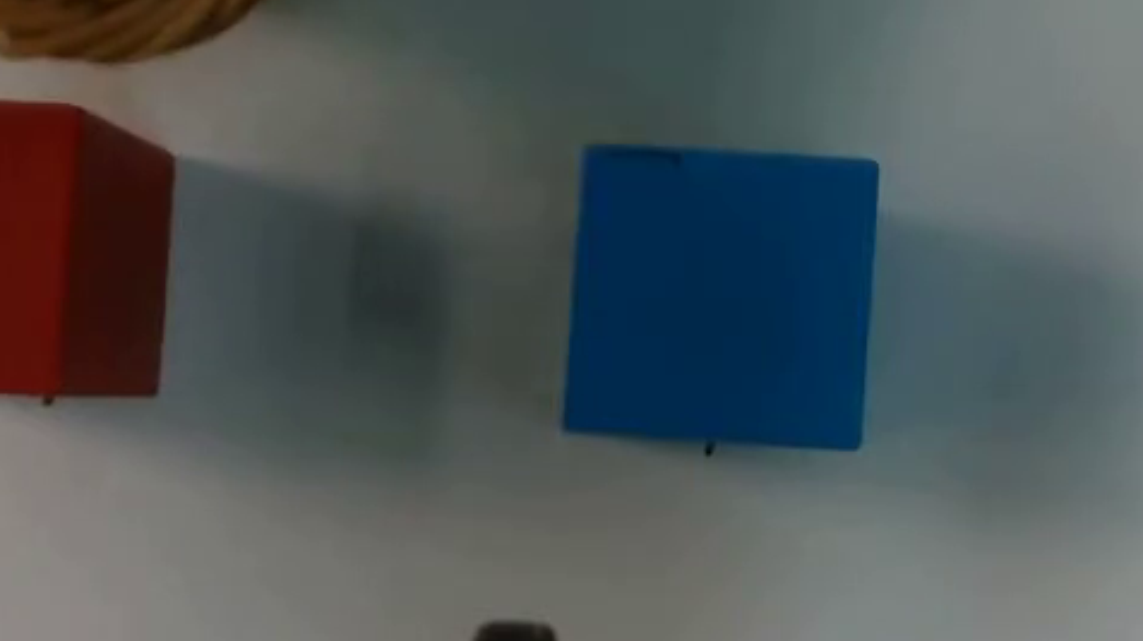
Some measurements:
Prompt: Suppose a robot labels objects in order along a horizontal pass, and the blue cube at pixel [721, 262] gets a later label than the red cube at pixel [1, 224]. Did it start at the left or right?
Response: Left

Prompt: If you faced the camera, which of your ears, left or right, would be farther from the red cube at pixel [1, 224]?
Response: Left

